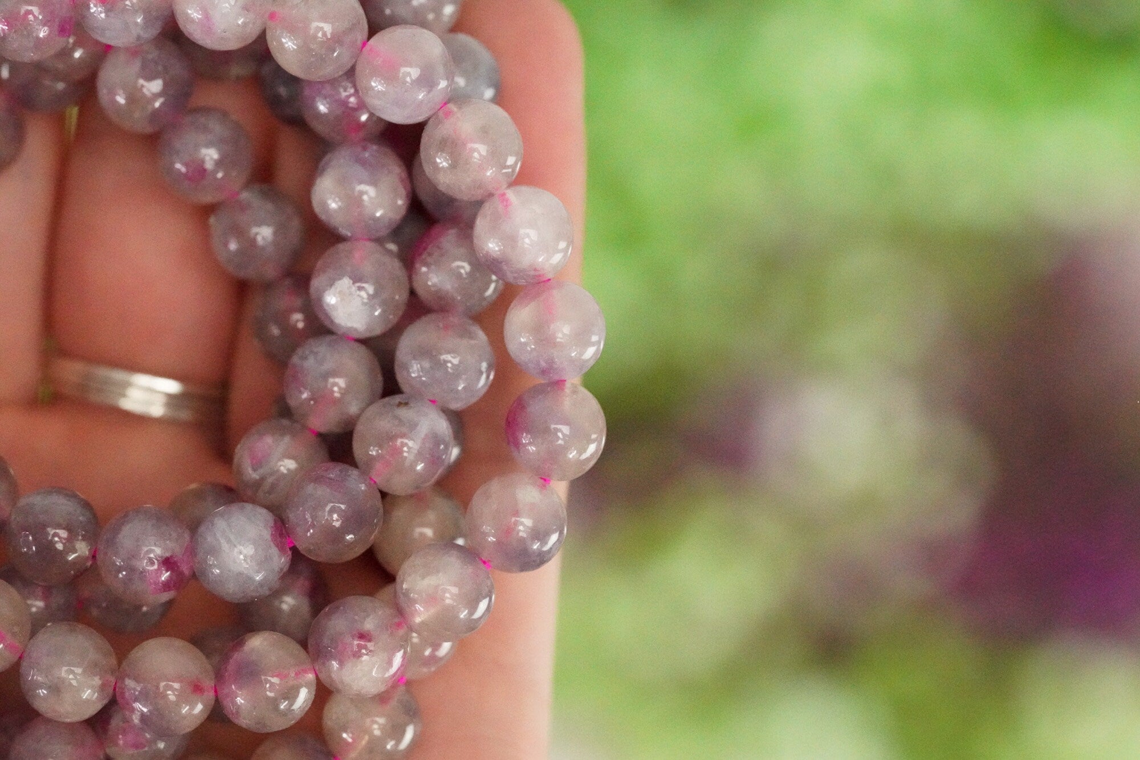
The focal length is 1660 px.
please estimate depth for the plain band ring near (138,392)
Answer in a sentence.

The camera's distance to the plain band ring near (138,392) comes out to 16.8 centimetres.

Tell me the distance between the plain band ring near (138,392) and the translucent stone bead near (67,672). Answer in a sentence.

The direct distance between the plain band ring near (138,392) and the translucent stone bead near (67,672) works out to 3.6 centimetres.

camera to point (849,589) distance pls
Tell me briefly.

The camera is separated from point (849,589) by 19.7 centimetres.

